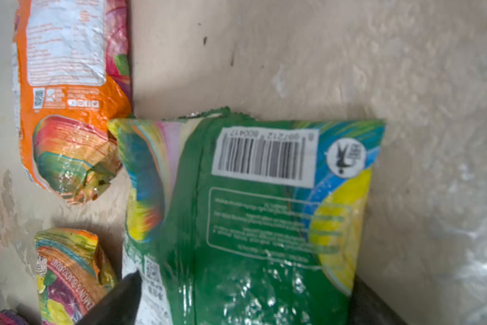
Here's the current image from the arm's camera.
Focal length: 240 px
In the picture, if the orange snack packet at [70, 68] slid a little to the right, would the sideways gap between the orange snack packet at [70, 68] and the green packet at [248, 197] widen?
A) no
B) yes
A)
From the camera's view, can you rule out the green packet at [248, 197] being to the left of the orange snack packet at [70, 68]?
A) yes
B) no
A)
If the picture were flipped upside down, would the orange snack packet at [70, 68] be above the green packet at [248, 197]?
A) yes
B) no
B)
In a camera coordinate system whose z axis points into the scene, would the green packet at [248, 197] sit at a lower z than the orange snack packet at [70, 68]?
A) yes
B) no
A)
